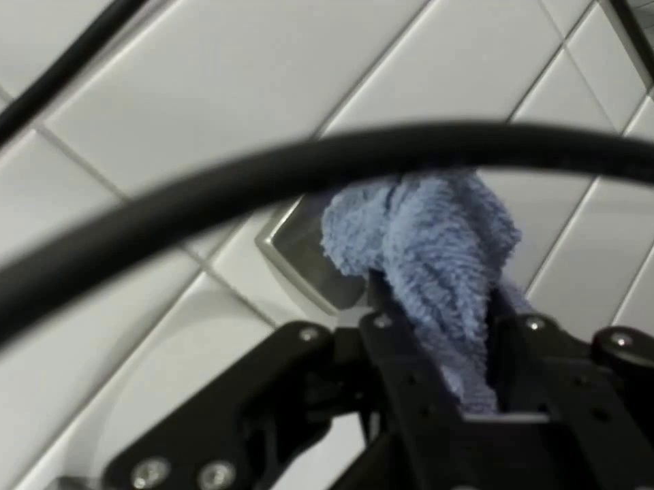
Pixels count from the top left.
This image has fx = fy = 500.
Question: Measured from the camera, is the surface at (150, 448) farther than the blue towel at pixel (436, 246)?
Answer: No.

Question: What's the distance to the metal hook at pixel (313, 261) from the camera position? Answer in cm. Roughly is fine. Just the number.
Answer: 22

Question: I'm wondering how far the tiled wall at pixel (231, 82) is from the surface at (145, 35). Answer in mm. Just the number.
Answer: 37

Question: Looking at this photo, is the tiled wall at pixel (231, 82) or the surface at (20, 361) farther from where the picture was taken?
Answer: tiled wall at pixel (231, 82)

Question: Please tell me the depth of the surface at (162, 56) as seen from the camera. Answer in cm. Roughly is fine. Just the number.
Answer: 20

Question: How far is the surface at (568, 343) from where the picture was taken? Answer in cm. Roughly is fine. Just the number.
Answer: 12

